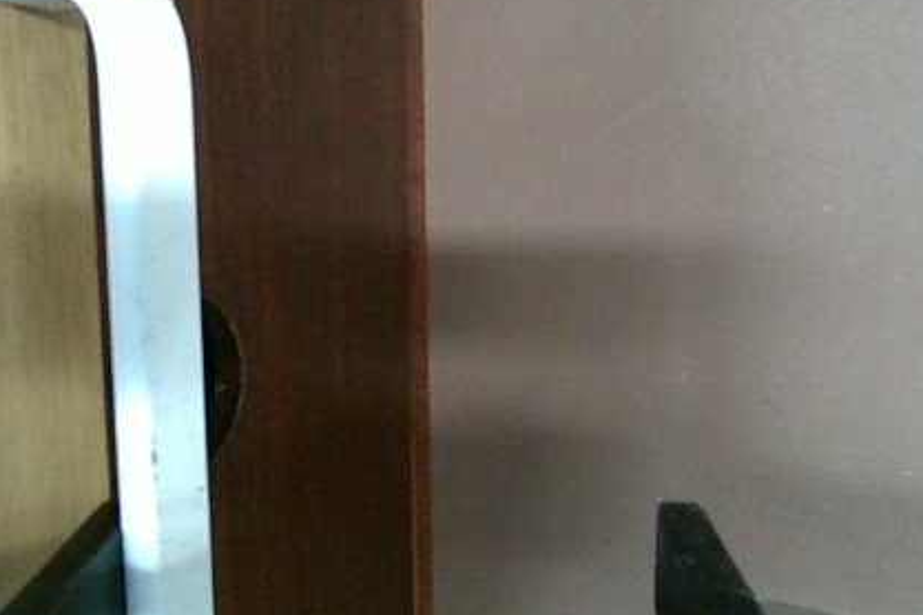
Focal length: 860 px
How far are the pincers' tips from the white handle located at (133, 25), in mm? Around 106mm to the white handle located at (133, 25).
